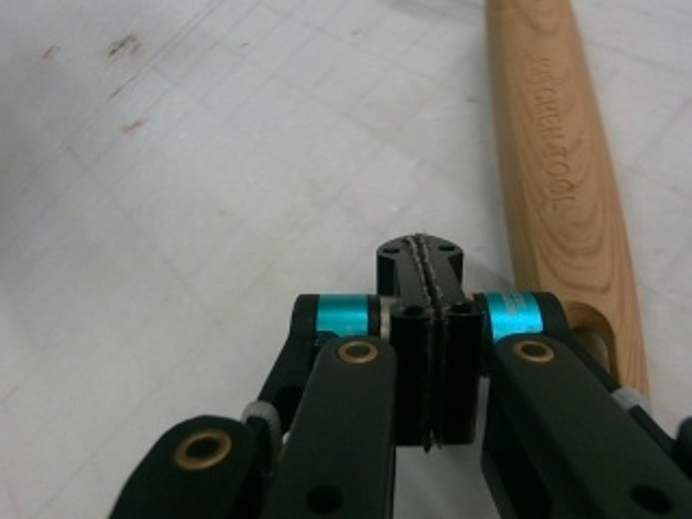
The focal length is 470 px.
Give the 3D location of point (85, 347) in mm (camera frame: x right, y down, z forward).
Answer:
(-80, 27, 147)

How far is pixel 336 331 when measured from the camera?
0.080m

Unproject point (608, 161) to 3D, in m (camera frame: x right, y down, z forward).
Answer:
(0.061, -0.023, 0.106)

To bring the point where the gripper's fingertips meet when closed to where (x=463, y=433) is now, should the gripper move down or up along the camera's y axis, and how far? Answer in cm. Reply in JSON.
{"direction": "down", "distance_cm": 2.2}

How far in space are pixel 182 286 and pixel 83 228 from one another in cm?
5.7

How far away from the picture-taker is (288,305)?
0.127m

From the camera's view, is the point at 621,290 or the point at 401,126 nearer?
the point at 621,290

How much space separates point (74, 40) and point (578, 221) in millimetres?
251

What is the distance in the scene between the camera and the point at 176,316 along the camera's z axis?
0.457ft

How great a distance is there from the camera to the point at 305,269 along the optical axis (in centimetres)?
13.0

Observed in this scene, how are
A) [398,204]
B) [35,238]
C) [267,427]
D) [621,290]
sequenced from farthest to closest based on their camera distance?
[35,238]
[398,204]
[621,290]
[267,427]

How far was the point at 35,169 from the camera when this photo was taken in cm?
20.0

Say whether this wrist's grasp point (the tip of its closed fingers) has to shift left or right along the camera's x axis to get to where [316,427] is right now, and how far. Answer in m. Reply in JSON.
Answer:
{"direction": "left", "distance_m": 0.017}

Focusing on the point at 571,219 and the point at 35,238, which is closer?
the point at 571,219

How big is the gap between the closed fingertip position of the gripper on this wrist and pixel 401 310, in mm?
38

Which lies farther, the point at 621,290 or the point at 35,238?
the point at 35,238

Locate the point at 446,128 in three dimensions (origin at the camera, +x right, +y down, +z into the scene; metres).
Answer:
(0.029, -0.037, 0.133)

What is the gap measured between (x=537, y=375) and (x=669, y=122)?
0.087 meters

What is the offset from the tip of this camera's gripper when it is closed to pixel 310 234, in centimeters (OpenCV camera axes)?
(-2.4, -1.3, 2.3)

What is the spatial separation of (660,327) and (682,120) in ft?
0.174

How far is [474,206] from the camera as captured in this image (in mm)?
119

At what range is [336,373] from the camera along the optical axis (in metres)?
0.063

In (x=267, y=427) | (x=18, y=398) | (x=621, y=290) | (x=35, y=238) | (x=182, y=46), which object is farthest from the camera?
(x=182, y=46)

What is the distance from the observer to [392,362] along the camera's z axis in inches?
2.54

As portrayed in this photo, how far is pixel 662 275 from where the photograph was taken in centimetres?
9.6

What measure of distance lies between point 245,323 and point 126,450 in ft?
0.149

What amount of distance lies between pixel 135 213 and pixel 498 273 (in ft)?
0.406
